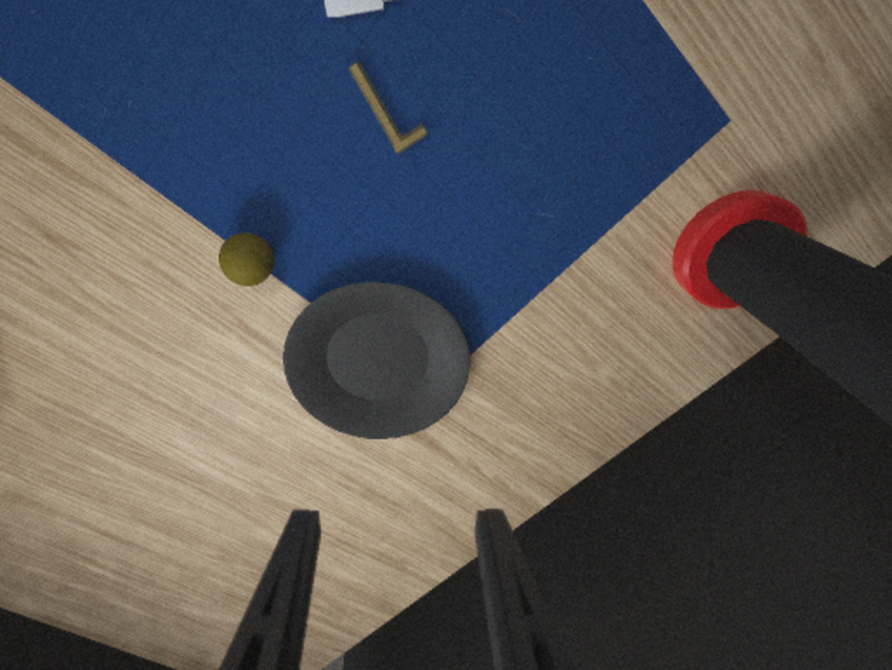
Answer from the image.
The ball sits 29 centimetres from the gripper's fingertips.
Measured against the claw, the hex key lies left.
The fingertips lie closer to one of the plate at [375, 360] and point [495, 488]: the plate.
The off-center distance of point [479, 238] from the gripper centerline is 6 centimetres right.
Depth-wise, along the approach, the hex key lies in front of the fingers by 30 centimetres.
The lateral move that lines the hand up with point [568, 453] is 17 centimetres right.
